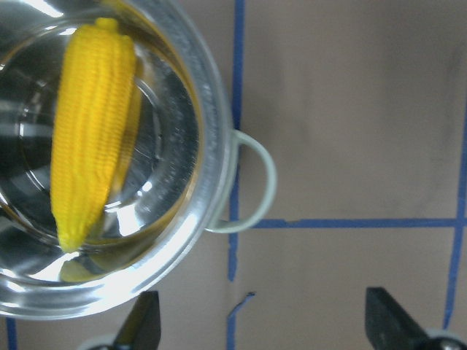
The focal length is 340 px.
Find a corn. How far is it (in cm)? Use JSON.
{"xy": [98, 103], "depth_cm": 24.8}
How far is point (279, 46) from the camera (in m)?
0.336
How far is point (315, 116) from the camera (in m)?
0.346
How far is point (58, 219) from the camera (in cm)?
26.6
